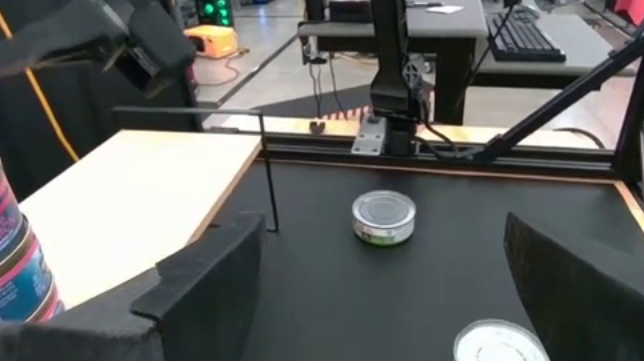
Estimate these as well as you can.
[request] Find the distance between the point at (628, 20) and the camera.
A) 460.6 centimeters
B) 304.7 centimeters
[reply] A)
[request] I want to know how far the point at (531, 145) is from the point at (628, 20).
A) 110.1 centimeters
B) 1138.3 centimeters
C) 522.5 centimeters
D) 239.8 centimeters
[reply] C)
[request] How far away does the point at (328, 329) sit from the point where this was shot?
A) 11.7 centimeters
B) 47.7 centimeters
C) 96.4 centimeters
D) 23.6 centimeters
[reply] B)
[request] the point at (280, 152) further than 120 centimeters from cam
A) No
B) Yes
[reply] A)
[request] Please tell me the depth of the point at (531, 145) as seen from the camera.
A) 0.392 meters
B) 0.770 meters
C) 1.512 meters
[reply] B)
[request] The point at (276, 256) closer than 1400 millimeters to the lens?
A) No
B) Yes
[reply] B)
